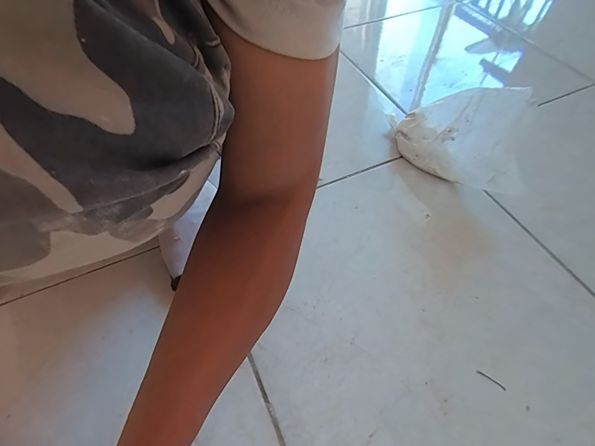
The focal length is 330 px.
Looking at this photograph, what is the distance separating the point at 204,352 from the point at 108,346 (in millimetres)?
203

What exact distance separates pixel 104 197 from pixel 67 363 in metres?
0.367

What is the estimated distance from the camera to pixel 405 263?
424 mm

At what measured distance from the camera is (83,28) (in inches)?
2.71

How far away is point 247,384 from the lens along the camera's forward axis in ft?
1.129

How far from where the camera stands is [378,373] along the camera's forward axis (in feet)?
1.150

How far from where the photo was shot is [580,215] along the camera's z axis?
0.454m

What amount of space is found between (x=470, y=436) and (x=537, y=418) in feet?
0.234

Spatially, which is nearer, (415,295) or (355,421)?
(355,421)

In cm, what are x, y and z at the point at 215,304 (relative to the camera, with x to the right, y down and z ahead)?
(-5.8, 5.7, 23.3)

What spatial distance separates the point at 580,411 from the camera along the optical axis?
32.9 cm

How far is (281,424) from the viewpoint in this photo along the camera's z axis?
1.067ft

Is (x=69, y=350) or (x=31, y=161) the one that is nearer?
(x=31, y=161)

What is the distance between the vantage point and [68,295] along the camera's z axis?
401mm

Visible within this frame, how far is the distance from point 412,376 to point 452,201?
26.9cm

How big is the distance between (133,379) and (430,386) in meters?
0.311

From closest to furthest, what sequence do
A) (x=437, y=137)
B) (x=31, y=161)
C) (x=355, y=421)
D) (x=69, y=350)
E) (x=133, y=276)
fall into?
1. (x=31, y=161)
2. (x=355, y=421)
3. (x=69, y=350)
4. (x=133, y=276)
5. (x=437, y=137)

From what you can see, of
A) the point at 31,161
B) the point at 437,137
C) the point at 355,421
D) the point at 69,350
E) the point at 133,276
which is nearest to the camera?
the point at 31,161

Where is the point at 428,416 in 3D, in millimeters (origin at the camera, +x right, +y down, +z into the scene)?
(130, 193, 329)

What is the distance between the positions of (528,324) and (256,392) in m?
0.316

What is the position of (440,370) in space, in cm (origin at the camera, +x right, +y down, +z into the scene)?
(15.2, 15.7, 35.3)

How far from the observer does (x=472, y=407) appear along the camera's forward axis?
332 mm

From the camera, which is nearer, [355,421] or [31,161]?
[31,161]
